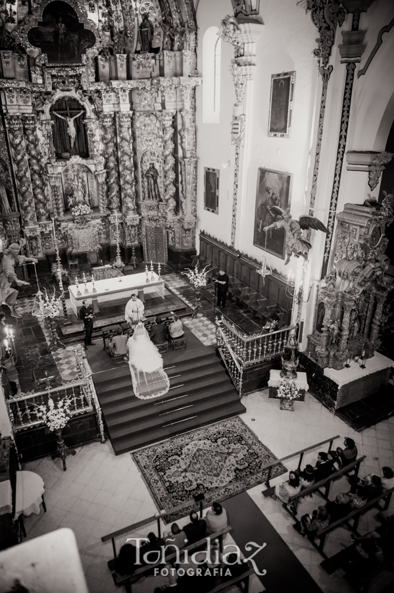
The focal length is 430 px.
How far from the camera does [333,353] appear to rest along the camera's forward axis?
11484mm

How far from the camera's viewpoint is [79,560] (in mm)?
1967

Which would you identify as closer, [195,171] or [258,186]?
[258,186]

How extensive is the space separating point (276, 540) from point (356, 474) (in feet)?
6.89

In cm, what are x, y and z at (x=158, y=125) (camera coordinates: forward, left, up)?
(1834, 164, 736)

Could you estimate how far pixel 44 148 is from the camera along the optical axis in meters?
17.4

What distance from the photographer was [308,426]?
1073cm

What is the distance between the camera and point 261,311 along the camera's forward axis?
14234 millimetres

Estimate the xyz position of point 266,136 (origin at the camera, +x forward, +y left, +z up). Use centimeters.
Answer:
(1351, -219, 508)

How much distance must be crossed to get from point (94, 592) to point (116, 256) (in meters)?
14.5

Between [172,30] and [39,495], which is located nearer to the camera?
[39,495]

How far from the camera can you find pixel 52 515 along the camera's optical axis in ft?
27.5

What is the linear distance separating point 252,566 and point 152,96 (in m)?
16.8

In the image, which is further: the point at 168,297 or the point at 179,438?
the point at 168,297

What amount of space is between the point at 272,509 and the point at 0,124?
15577 millimetres

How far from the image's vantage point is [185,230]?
62.6ft

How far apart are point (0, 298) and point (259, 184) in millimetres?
9112

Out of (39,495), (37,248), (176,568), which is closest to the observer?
(176,568)

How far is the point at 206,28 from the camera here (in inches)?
619

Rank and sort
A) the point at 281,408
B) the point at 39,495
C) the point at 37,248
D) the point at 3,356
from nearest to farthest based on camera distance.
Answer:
1. the point at 39,495
2. the point at 3,356
3. the point at 281,408
4. the point at 37,248

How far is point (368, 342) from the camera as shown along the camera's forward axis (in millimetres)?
11578

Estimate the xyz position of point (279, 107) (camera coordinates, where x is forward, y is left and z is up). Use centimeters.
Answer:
(1252, -244, 556)

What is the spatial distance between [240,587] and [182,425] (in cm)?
401
